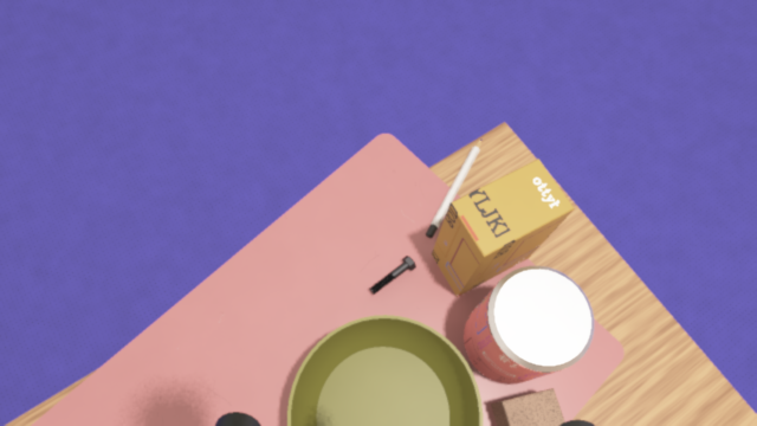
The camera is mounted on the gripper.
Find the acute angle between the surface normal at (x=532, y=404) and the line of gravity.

about 0°

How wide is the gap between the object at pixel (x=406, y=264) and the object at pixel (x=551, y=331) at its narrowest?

about 6.3 cm

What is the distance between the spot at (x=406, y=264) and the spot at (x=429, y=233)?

about 3.8 cm

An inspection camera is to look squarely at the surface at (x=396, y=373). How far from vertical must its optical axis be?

about 0°

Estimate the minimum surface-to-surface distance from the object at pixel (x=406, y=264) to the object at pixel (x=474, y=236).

about 1.9 cm

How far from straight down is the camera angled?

about 22°

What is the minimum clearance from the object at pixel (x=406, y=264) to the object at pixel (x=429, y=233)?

about 2.7 cm

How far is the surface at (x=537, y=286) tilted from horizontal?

about 0°

